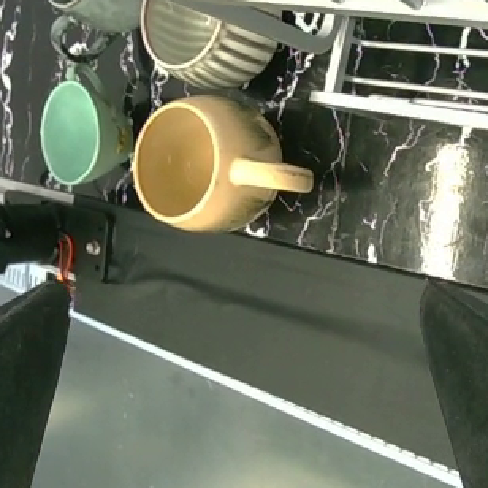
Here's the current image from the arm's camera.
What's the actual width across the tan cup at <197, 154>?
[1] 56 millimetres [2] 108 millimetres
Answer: 2
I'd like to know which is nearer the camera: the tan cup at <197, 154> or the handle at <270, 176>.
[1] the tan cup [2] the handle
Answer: 2
